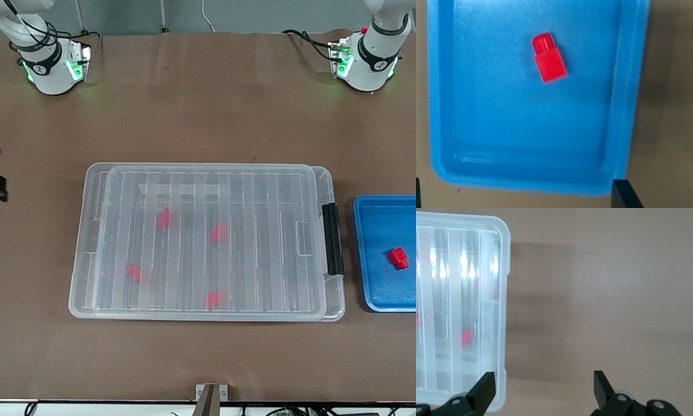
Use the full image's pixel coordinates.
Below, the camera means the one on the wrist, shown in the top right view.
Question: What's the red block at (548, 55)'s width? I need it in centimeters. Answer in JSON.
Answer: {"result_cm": 3.2}

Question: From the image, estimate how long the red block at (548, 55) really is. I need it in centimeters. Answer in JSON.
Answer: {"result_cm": 5.9}

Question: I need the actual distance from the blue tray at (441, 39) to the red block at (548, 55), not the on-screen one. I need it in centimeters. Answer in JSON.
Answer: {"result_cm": 13.6}

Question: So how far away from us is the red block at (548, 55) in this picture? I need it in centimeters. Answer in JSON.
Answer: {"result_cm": 39.2}

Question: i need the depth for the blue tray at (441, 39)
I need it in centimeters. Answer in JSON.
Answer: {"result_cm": 40.5}

